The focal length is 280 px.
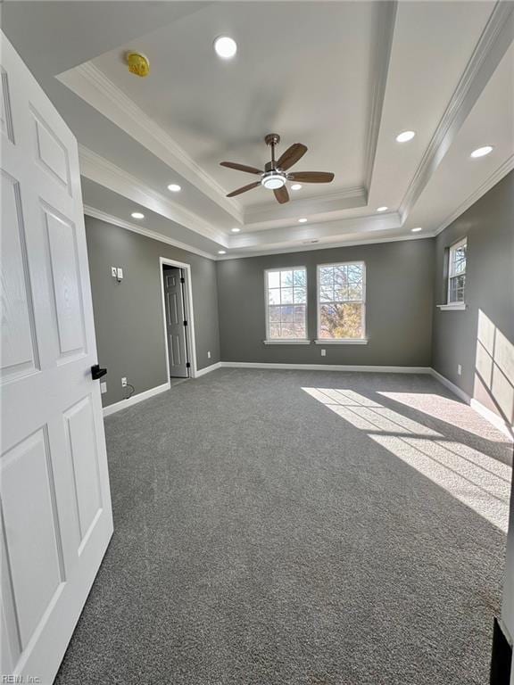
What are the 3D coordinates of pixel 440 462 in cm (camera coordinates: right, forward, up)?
(146, 222, -95)

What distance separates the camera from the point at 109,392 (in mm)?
3580

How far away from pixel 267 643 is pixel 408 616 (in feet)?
1.89

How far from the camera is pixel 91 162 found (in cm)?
258

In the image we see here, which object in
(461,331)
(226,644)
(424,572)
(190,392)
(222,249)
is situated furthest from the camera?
(222,249)

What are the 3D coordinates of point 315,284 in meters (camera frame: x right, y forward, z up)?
(1.16, 5.56, 1.16)

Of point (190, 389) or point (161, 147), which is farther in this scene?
point (190, 389)

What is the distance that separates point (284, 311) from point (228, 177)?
298 cm

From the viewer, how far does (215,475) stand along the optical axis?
7.07 ft

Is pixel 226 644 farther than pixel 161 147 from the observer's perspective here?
No

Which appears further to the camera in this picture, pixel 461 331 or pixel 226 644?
pixel 461 331

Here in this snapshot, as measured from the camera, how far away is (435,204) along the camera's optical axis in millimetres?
3457

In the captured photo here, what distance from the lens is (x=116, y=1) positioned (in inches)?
50.4

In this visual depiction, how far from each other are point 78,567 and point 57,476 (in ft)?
1.44

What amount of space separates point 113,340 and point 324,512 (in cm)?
319

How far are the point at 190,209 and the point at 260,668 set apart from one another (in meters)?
4.33

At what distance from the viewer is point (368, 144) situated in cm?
282

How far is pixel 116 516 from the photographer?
1.75m

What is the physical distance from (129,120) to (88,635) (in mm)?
3136

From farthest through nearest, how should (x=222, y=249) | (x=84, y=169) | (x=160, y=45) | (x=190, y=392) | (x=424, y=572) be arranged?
(x=222, y=249) → (x=190, y=392) → (x=84, y=169) → (x=160, y=45) → (x=424, y=572)

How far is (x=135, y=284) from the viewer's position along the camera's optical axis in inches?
159

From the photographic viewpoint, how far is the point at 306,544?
1487mm

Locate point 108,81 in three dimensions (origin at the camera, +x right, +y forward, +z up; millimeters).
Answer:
(-1037, 1951, 1822)
